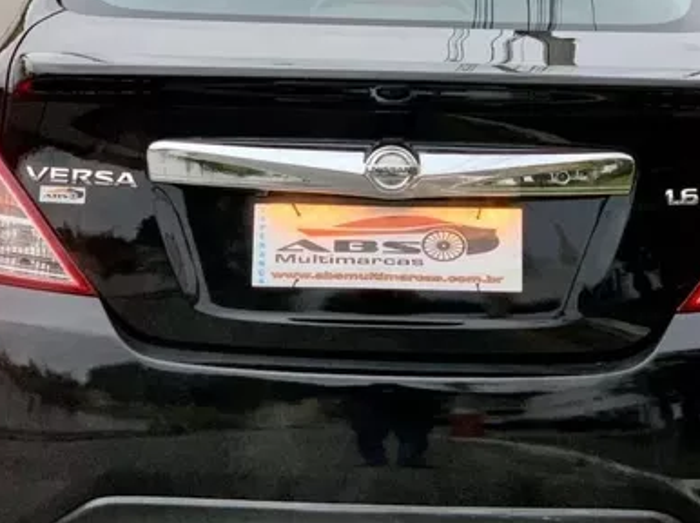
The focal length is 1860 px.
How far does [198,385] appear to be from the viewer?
3.17 meters

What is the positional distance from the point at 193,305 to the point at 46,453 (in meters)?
0.36

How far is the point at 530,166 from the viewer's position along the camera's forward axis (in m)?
3.13

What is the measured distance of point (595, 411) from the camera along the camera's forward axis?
3.17 meters

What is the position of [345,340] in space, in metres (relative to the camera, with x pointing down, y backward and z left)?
(0.13, -3.19, 0.01)

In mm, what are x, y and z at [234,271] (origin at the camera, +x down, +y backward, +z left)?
(17, -3185, 196)

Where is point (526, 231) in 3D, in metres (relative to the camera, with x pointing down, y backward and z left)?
(-0.05, -3.16, -0.30)

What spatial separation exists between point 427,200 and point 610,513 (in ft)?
2.05

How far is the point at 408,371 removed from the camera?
3175mm

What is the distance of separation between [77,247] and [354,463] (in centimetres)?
60

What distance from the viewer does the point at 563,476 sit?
3.18m

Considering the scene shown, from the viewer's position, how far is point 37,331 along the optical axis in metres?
3.22

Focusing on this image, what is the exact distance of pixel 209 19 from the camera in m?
3.64

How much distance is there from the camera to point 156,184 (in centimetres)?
317

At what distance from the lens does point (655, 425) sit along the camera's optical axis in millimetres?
3180

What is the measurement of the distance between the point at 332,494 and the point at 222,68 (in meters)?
0.75

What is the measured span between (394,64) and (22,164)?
67 centimetres

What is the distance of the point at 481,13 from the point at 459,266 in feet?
2.54
